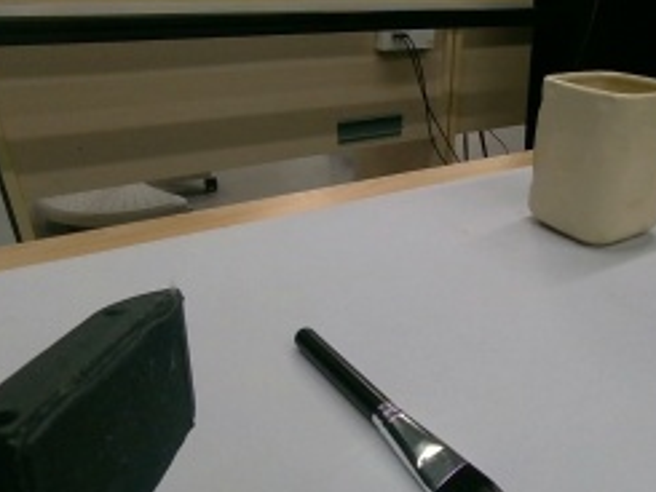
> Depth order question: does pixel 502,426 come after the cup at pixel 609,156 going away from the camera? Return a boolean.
false
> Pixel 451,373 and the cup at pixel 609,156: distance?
19.3 cm
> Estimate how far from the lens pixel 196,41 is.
138.4 cm
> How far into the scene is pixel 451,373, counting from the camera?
27.4 cm
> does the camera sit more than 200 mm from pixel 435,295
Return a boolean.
true
